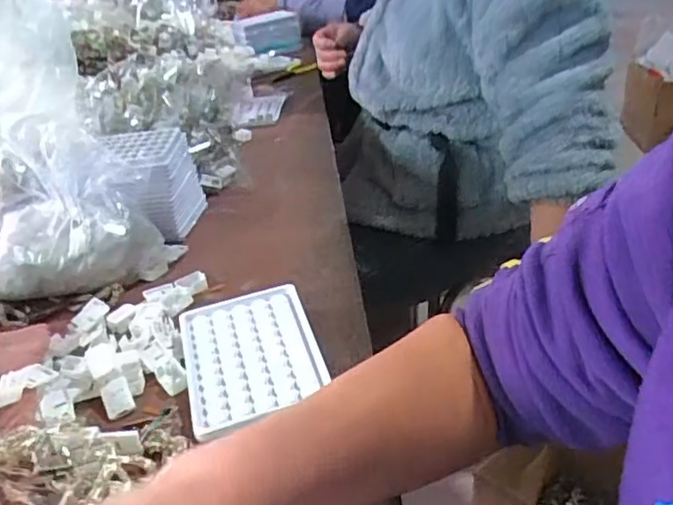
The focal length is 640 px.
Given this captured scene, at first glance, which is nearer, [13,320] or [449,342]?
[449,342]

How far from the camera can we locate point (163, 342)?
0.509 metres

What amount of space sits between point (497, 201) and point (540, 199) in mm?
124

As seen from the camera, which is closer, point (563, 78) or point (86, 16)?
point (563, 78)

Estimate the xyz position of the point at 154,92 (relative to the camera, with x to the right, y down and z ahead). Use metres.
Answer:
(-0.215, -0.189, 0.754)

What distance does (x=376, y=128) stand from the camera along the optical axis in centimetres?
102.5

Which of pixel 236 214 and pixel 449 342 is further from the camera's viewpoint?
pixel 236 214

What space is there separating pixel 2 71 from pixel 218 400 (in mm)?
542

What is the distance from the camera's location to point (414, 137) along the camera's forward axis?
982 mm

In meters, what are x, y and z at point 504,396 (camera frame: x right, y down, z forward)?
(0.093, 0.080, 0.349)

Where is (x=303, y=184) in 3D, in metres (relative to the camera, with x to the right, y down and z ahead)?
(-0.039, -0.083, 0.771)

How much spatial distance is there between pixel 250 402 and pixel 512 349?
189 millimetres

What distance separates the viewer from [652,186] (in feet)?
0.816

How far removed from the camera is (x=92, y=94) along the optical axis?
2.355 ft

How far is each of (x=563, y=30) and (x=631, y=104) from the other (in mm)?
2068

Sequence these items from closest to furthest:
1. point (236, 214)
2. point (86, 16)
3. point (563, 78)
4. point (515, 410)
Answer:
point (515, 410) < point (236, 214) < point (563, 78) < point (86, 16)

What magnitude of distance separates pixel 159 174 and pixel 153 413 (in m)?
0.264

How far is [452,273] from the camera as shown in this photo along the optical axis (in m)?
1.037

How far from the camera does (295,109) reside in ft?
3.441

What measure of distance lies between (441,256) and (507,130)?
22.7 cm

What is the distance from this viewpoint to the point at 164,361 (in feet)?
1.591

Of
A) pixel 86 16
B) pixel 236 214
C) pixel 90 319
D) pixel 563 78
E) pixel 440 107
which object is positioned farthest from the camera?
pixel 86 16

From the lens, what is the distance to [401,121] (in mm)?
992
